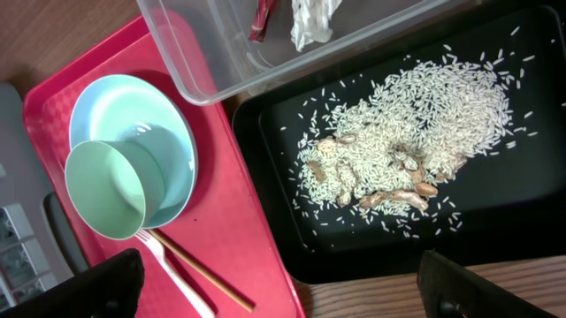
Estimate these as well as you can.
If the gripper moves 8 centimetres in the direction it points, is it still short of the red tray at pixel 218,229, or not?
Yes
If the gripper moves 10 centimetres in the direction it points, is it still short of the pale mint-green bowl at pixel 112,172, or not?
Yes
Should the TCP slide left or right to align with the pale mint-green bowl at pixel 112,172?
left
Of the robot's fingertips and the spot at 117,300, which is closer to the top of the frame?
The robot's fingertips
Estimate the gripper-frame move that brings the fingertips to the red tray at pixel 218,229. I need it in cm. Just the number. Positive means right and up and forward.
-7.4, -14.6, 20.2
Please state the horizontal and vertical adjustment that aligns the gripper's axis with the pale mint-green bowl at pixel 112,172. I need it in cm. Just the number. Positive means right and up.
-21.7, -9.8
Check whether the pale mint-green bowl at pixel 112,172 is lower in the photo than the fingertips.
No
